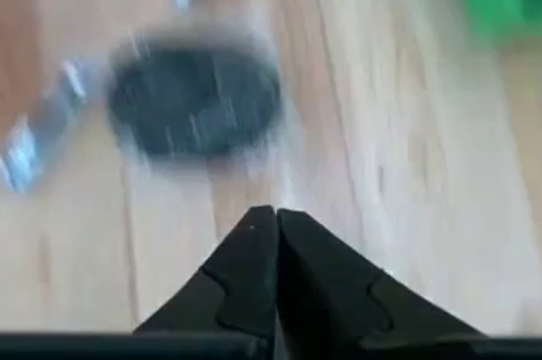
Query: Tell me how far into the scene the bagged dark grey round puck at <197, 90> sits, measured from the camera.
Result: 29.3 centimeters.
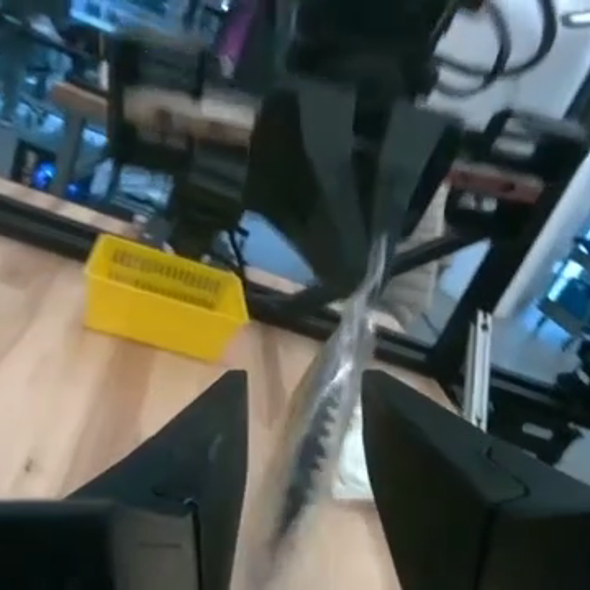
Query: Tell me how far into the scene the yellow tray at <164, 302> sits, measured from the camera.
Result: 47.6 centimeters.
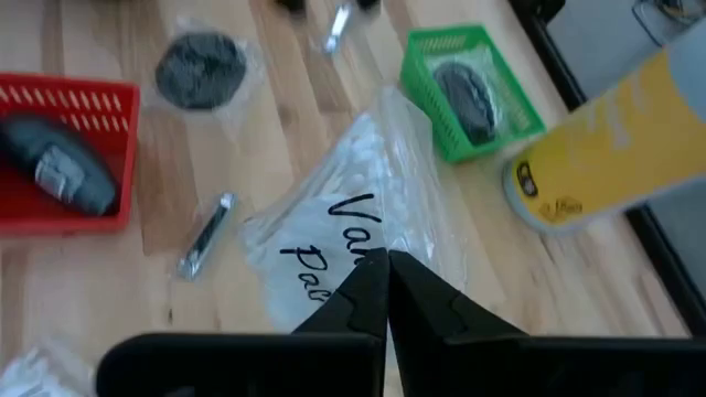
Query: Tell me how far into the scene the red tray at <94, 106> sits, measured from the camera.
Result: 27.7 centimeters.
